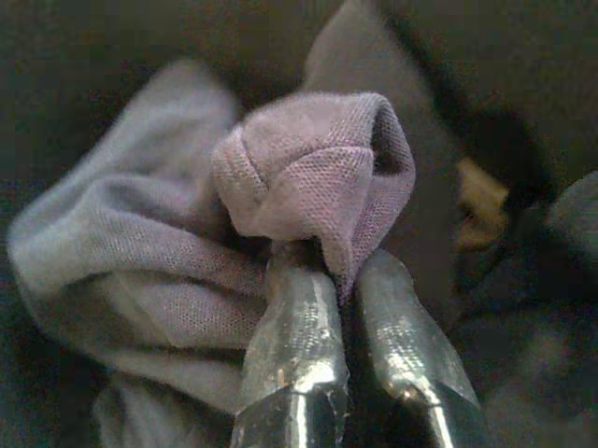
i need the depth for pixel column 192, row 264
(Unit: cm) About 9.5 centimetres.
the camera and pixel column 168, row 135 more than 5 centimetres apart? Yes.
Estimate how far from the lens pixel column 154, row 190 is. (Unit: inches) About 4.2 inches.
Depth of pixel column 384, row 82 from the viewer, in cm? About 10.9 centimetres.
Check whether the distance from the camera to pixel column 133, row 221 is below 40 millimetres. No.
